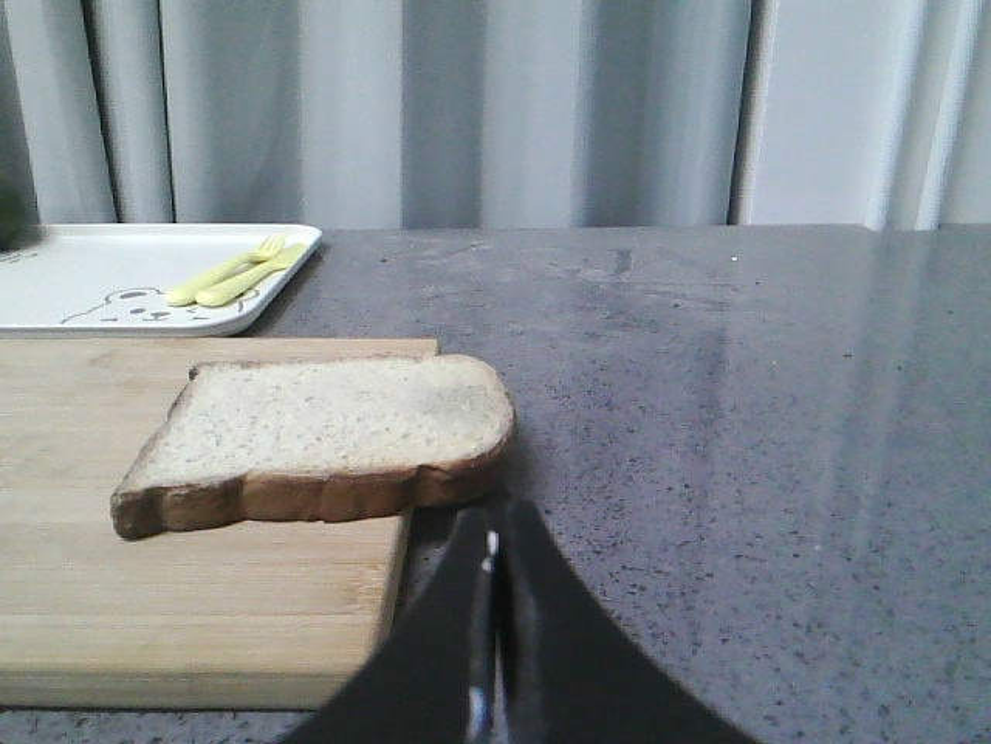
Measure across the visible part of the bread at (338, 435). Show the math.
Actual size ≈ 13.6 cm
Edges: (139, 453), (512, 421)
Size in pixels = √((512 − 139)² + (453 − 421)²) = 374 px
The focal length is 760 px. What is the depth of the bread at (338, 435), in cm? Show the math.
Distance = focal length × actual size ÷ size in pixels = 760 × 13.6 ÷ 374 = 27.6 cm
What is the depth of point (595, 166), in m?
0.749
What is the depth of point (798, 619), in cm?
24.1
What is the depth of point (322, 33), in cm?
73.0
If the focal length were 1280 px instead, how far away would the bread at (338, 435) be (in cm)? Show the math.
Distance = focal length × actual size ÷ size in pixels = 1280 × 13.6 ÷ 374 = 46.5 cm
